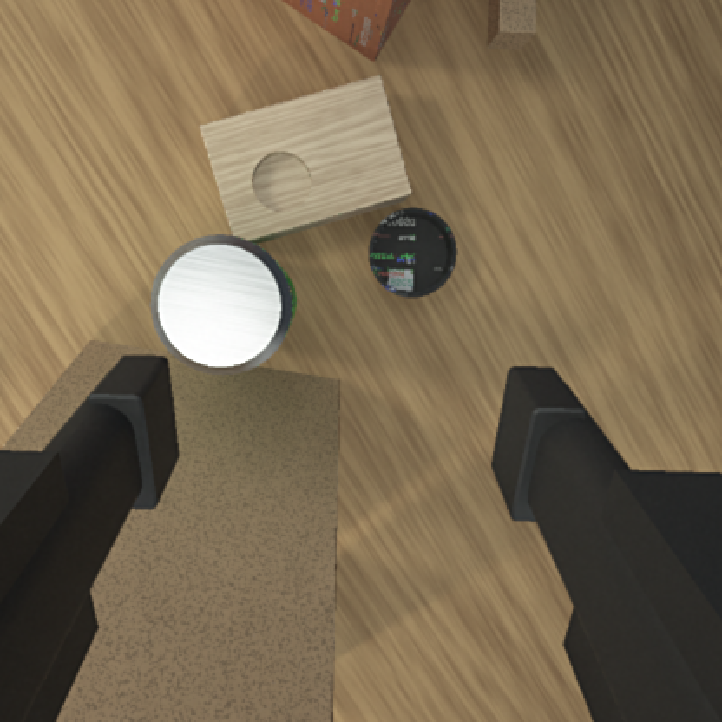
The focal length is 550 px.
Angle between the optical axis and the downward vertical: 9 degrees
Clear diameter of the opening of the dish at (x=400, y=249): 5 cm
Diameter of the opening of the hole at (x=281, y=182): 3 cm
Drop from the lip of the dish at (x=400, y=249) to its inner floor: 1 cm
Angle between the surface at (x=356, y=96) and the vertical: 90 degrees
